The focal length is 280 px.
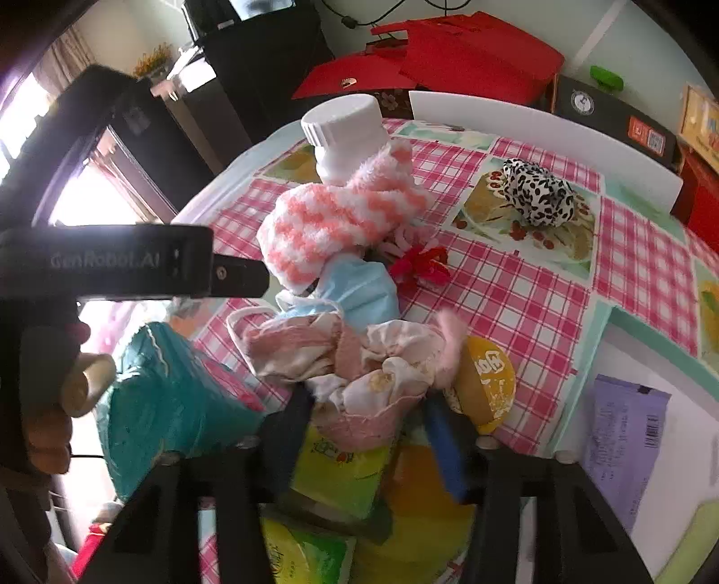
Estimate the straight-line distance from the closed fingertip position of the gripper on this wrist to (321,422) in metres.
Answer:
0.028

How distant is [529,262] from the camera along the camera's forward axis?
0.531ft

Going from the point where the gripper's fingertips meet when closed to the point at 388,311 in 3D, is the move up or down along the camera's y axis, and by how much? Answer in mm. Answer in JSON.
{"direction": "up", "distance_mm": 39}

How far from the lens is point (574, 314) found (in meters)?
0.137

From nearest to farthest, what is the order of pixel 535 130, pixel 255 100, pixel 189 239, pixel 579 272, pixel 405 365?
pixel 189 239, pixel 405 365, pixel 579 272, pixel 535 130, pixel 255 100

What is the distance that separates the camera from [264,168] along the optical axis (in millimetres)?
313

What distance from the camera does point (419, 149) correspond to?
251 mm

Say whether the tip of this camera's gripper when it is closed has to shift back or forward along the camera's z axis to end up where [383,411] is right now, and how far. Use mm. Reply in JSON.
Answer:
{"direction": "back", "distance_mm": 24}

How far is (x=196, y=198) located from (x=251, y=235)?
0.671 feet

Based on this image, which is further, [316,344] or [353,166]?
[353,166]

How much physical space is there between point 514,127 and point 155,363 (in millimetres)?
411

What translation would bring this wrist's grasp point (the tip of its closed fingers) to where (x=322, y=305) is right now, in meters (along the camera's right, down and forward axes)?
(-0.024, -0.043, 0.018)

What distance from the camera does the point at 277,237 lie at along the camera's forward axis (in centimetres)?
16.8

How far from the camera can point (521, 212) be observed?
0.168 m

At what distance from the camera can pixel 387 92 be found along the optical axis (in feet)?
1.394

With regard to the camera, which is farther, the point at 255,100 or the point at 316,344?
the point at 255,100

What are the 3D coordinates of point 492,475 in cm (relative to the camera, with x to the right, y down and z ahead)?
(3.5, 4.4, 6.1)

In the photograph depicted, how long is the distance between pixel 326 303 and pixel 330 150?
3.68 inches

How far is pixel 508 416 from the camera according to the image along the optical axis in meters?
0.122

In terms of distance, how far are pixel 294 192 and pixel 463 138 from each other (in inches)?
8.31

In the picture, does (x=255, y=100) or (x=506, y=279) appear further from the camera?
(x=255, y=100)

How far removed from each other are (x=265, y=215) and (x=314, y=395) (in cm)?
21.5

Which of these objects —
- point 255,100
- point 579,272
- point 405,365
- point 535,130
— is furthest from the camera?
point 255,100

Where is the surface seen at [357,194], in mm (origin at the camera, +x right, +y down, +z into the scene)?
(-4, -69, 146)

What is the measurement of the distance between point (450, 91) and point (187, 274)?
40.2cm

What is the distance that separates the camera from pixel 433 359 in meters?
0.116

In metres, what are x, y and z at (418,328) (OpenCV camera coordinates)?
(0.024, 0.005, 0.119)
